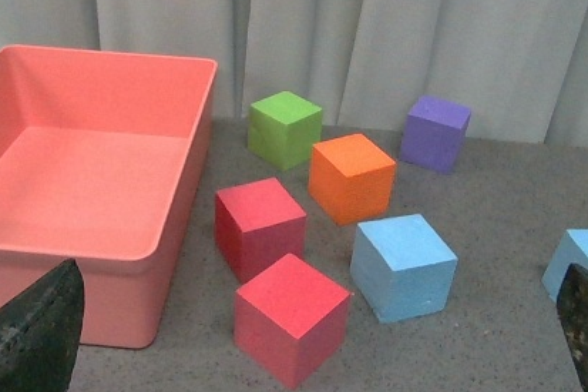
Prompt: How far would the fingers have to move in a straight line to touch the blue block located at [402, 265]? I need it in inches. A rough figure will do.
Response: About 14 inches.

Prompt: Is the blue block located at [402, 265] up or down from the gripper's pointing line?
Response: Down.

